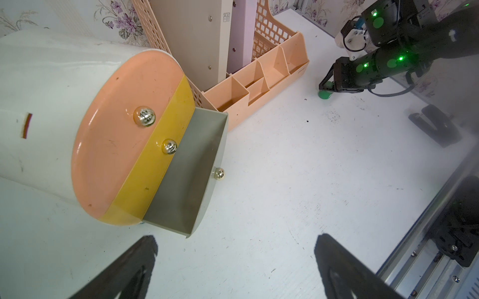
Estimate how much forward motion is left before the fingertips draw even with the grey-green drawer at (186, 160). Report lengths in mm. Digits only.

193

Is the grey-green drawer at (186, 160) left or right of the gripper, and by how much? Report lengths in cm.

left 8.8

